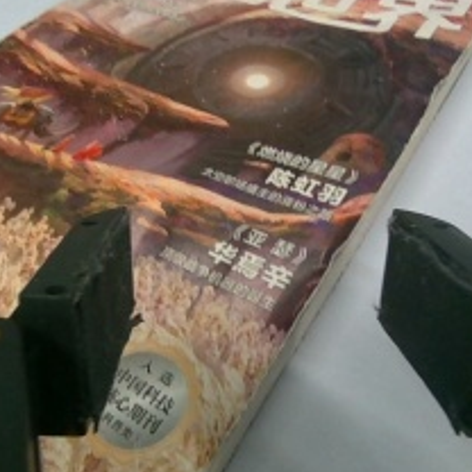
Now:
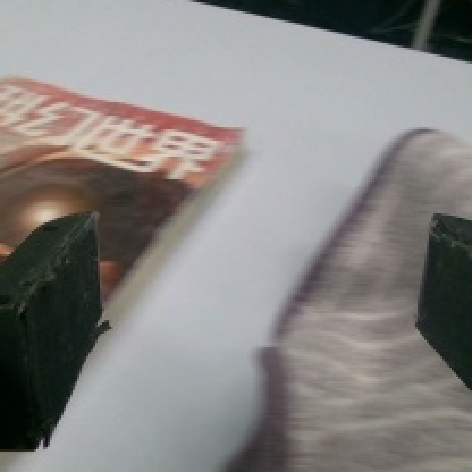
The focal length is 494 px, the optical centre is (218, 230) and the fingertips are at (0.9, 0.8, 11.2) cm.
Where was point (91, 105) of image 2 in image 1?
out of view
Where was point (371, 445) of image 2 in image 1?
out of view
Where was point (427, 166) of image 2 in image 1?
out of view
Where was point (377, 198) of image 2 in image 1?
out of view
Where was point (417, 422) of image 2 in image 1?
out of view
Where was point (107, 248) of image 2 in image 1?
[353, 118]
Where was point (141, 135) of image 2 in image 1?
out of view
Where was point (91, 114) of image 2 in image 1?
out of view
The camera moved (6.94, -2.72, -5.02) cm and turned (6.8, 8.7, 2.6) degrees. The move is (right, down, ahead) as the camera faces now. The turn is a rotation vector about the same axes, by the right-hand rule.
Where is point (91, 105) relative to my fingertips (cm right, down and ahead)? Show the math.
Same point in image 1: out of view, so can't triangulate
Depth ≈ 31.7 cm
Right of the camera = (x - centre x) * depth / focal length = (91 - 218) * 31.7 / 494 = -8.1 cm
Down from the camera = (y - centre y) * depth / focal length = (105 - 230) * 31.7 / 494 = -8.0 cm
Offset = (right, down, depth) - fingertips = (-8.1, -8.0, 31.7) - (0.9, 0.8, 11.2) = (-9.0, -8.8, 20.5) cm
Between the fingers? no
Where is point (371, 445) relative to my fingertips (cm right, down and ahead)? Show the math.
Same point in image 1: out of view, so can't triangulate
Depth ≈ 16.5 cm
Right of the camera = (x - centre x) * depth / focal length = (371 - 218) * 16.5 / 494 = 5.1 cm
Down from the camera = (y - centre y) * depth / focal length = (445 - 230) * 16.5 / 494 = 7.2 cm
Offset = (right, down, depth) - fingertips = (5.1, 7.2, 16.5) - (0.9, 0.8, 11.2) = (4.2, 6.4, 5.3) cm
Between the fingers? no
